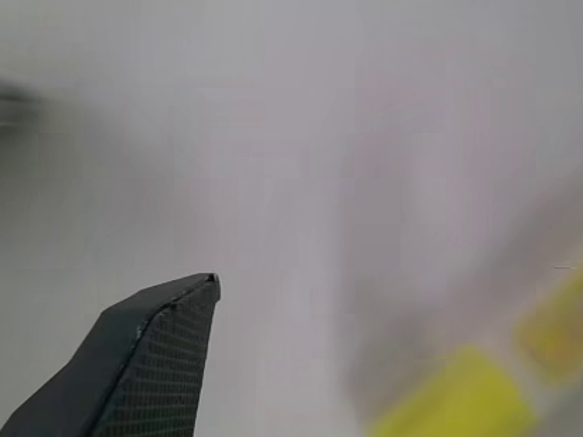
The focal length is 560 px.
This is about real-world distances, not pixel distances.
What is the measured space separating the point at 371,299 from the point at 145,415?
93 millimetres

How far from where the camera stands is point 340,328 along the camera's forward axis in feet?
0.492

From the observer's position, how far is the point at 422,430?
0.447ft

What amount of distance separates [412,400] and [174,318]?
82mm

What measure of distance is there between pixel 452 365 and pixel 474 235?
0.039 metres

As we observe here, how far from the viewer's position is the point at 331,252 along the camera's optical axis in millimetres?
160

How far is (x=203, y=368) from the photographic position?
0.093m

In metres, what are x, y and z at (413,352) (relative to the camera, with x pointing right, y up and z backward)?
(0.033, -0.036, -0.146)

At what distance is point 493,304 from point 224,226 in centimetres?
7.9

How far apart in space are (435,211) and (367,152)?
0.028 m

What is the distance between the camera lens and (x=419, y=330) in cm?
14.9

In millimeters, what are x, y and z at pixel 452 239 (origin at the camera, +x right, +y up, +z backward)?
(47, -6, -159)

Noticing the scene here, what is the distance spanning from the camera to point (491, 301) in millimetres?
150

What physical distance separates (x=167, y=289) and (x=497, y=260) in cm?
10.1

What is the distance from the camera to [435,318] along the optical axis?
0.150 meters

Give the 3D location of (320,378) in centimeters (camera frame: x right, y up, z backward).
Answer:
(0.8, -4.2, -14.3)

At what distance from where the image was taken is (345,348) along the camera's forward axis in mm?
147

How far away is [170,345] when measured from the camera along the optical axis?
0.080 m
